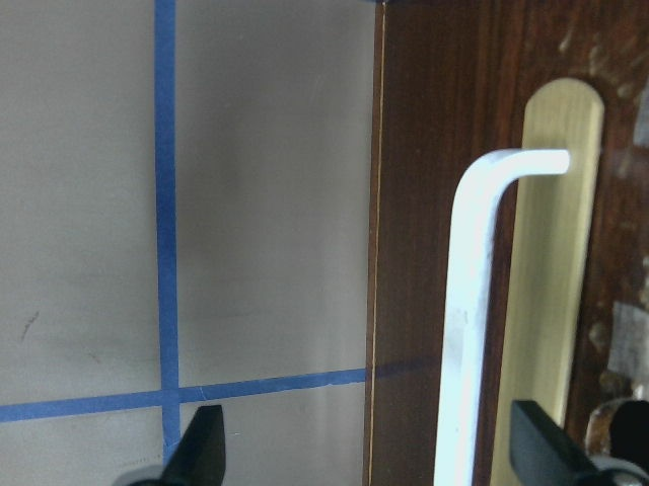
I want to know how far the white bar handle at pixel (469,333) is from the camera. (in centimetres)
14.6 cm
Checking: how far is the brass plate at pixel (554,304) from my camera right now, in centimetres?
15.0 cm
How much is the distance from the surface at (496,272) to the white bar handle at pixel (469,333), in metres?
0.040 m
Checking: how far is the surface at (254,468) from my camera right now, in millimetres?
313 mm
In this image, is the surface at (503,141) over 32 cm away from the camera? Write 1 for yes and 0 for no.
0
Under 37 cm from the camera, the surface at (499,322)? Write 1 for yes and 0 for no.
1
